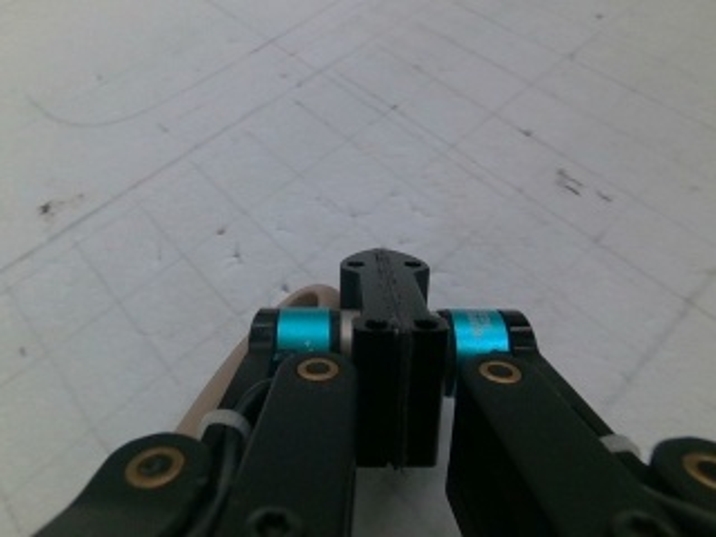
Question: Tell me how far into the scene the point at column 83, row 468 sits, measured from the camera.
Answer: The camera is 9.6 cm from the point at column 83, row 468.

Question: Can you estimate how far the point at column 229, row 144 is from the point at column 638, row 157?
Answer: That's roughly 11.8 cm.

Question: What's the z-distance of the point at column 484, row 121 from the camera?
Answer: It's 14.8 cm away.

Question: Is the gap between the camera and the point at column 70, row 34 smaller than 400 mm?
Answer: yes

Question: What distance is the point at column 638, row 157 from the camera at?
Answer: The depth is 14.0 cm.

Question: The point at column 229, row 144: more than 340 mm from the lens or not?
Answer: no

